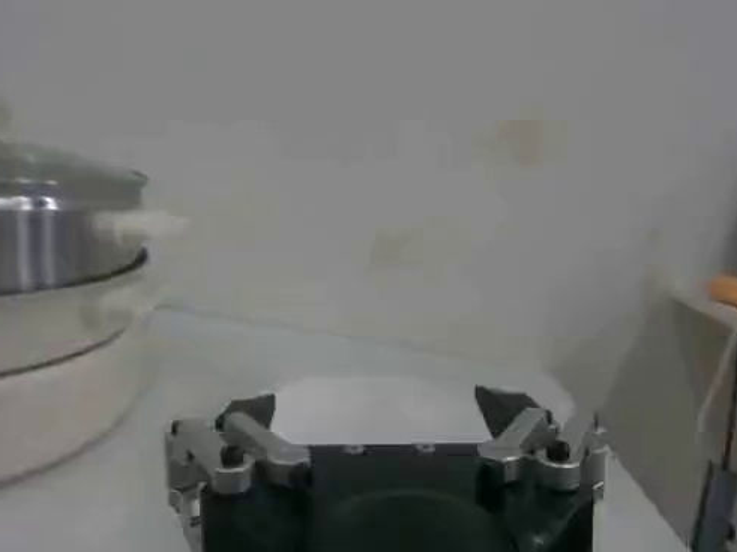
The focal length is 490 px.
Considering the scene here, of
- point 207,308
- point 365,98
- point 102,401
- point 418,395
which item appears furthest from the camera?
point 207,308

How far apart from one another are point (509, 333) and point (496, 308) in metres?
0.04

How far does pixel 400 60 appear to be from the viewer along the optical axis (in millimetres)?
650

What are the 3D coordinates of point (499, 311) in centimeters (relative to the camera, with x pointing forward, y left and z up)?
(71.7, -19.0, -5.1)

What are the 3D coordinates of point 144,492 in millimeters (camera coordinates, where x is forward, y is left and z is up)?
(364, 171, -165)

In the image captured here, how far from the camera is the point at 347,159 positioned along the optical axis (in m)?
0.68

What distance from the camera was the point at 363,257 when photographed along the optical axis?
70.9 centimetres

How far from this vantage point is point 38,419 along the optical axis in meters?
0.35

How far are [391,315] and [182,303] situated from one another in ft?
1.04

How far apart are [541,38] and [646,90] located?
0.508ft

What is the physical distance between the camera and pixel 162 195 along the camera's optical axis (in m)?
0.71

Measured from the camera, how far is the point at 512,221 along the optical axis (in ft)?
2.26

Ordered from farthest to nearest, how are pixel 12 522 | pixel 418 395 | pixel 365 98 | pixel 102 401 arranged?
pixel 365 98, pixel 418 395, pixel 102 401, pixel 12 522

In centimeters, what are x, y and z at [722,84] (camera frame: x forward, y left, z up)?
(64.3, -45.9, 24.8)

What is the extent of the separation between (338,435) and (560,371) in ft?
1.34

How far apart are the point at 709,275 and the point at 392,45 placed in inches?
21.34

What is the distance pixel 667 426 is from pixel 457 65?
0.61 m

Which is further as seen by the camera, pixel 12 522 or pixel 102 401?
pixel 102 401

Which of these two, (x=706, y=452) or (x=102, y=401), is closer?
(x=102, y=401)

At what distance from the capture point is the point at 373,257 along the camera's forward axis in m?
0.71

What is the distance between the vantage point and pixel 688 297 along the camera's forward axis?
2.163ft

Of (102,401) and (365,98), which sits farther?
(365,98)

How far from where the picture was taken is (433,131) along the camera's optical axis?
2.190ft
